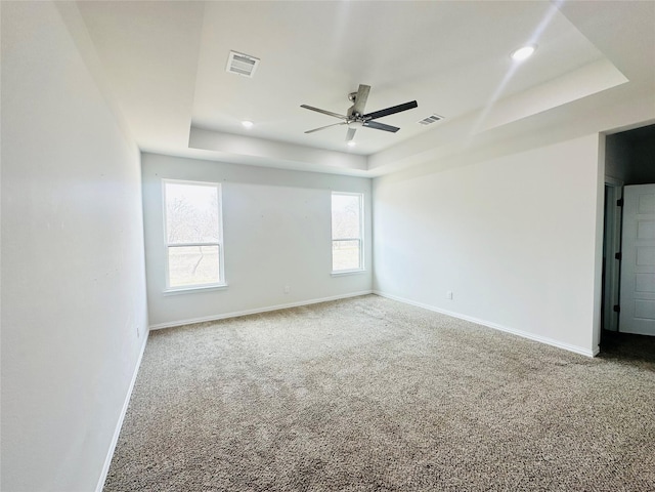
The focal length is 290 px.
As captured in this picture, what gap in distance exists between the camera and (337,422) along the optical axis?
6.93ft

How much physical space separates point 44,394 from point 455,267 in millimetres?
4628

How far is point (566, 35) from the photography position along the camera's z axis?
212cm

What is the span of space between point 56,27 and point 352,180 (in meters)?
4.96

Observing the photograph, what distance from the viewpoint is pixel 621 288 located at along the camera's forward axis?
3.82 meters

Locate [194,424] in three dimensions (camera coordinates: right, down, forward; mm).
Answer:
(-967, 1303, 2115)

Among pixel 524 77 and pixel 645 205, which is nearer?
pixel 524 77

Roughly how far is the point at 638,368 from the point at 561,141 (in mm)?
2439

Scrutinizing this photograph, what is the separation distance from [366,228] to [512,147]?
302 cm

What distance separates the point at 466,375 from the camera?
2770mm

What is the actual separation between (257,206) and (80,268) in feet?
11.5

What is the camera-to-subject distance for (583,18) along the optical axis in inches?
67.0

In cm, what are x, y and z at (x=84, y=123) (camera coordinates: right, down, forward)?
(-136, -68, 162)

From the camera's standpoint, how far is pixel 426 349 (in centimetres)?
339

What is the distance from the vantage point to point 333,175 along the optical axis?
566 cm

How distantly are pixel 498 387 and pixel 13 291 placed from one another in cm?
316

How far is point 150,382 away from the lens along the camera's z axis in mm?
2693

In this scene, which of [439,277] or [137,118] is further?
[439,277]

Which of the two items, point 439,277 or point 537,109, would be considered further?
point 439,277

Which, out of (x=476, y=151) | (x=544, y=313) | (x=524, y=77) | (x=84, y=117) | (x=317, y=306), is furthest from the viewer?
(x=317, y=306)

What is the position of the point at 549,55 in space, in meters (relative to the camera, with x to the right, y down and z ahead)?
(1.81, -1.55, 2.37)

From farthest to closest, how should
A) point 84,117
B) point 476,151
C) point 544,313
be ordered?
point 476,151 > point 544,313 > point 84,117

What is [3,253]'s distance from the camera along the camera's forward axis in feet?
2.72
